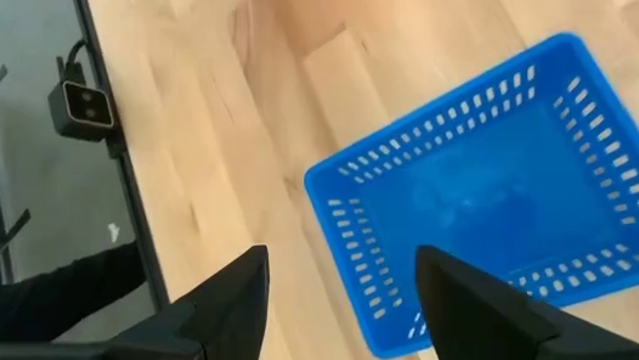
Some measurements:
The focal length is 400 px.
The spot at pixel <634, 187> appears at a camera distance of 187 mm.
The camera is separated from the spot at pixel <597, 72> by 179 mm.
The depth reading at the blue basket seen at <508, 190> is 240 mm.
